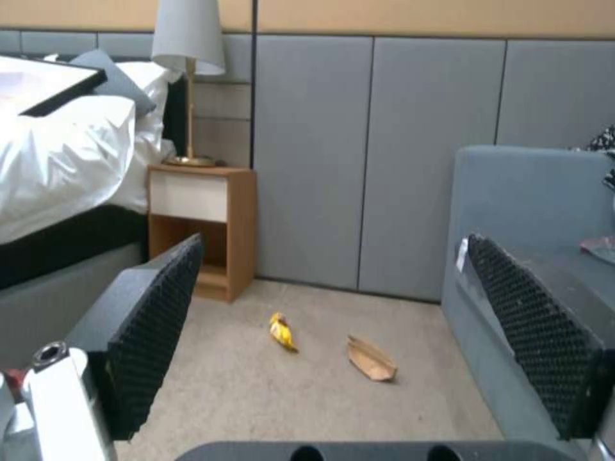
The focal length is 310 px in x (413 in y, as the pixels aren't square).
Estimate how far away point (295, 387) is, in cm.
84.4
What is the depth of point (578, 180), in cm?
109.1
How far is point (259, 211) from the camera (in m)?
1.51
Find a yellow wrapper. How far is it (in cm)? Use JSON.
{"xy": [282, 330], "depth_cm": 101.8}
